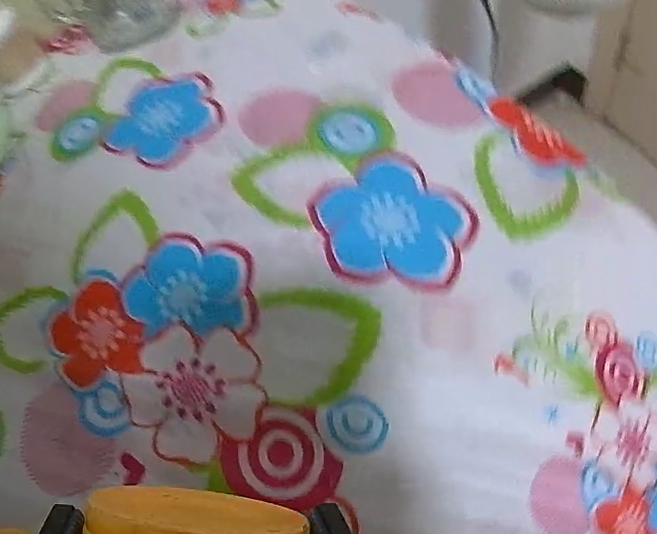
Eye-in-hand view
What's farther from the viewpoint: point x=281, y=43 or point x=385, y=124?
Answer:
point x=281, y=43
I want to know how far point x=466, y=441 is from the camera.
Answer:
207mm
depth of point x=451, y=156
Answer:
282mm
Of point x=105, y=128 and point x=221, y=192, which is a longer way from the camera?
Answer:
point x=105, y=128
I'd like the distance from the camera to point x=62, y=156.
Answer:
331mm
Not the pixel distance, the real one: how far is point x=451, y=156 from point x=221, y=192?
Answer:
132mm
